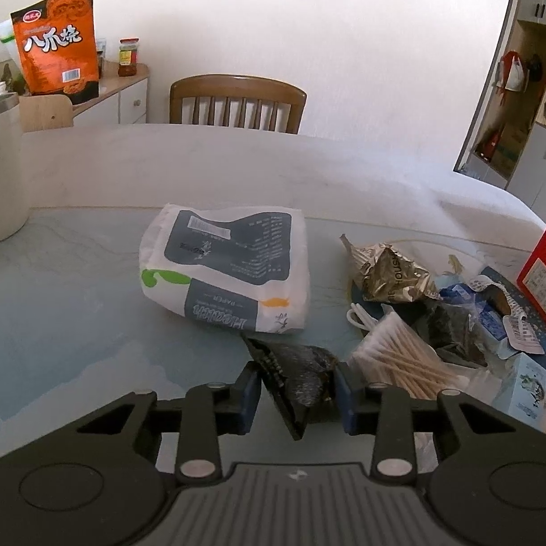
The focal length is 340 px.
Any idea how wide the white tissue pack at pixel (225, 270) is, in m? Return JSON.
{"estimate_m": 0.111}

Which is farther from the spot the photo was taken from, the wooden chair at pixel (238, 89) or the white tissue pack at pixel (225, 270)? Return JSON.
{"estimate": "wooden chair"}

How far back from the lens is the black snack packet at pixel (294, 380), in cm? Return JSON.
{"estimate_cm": 12.8}

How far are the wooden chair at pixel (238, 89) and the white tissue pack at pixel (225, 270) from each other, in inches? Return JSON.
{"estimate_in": 38.4}

